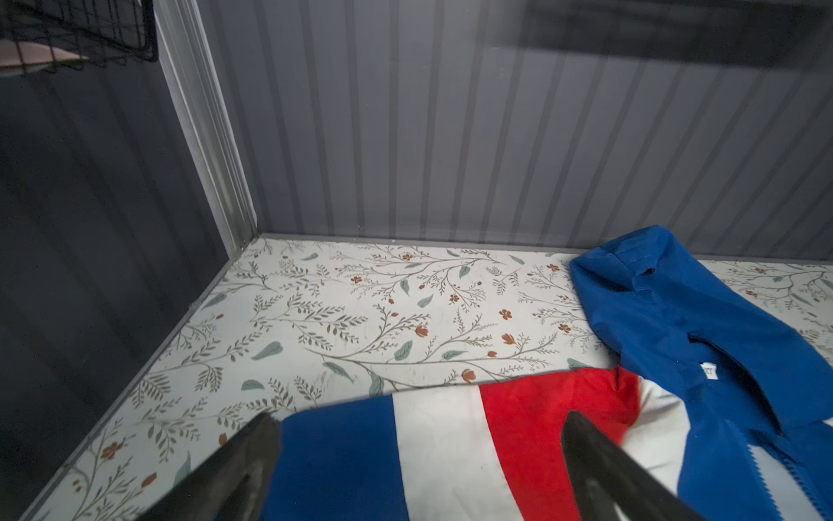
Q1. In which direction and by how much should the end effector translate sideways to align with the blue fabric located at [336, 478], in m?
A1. left by 0.064m

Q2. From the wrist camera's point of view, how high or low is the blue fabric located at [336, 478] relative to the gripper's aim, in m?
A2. down by 0.163m

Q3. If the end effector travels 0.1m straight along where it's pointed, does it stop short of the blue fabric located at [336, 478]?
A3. no

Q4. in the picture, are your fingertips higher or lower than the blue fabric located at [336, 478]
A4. higher

